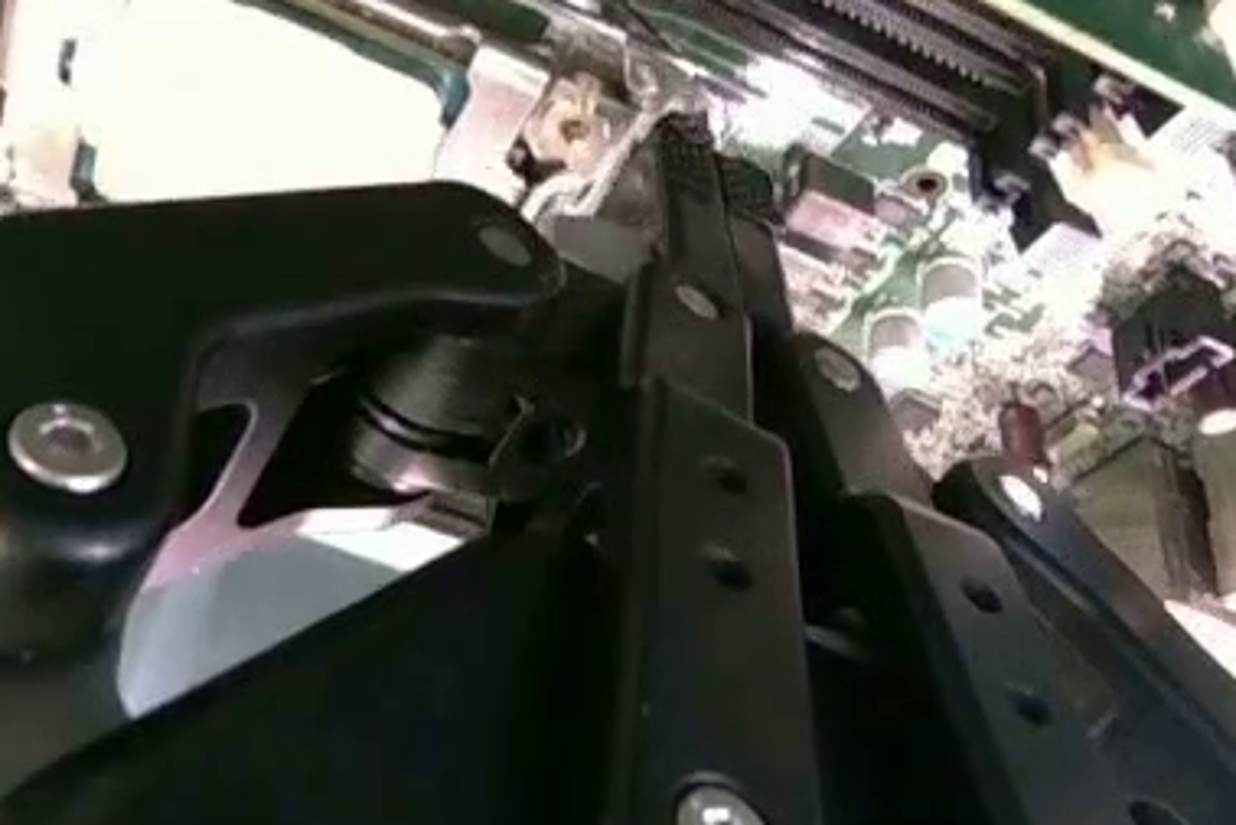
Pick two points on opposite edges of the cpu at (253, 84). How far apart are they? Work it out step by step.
True size ≈ 4.4 cm
Edges: (92, 84), (435, 84)
Size in pixels = 435 - 92 = 343 px
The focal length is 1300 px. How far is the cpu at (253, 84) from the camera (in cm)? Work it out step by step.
Depth = focal length * true size / size in pixels = 1300 * 4.4 / 343 = 16.7 cm
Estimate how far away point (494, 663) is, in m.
0.076
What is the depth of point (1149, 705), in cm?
9.9
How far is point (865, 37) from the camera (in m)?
0.147
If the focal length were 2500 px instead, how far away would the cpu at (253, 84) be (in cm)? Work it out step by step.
Depth = focal length * true size / size in pixels = 2500 * 4.4 / 343 = 32.1 cm
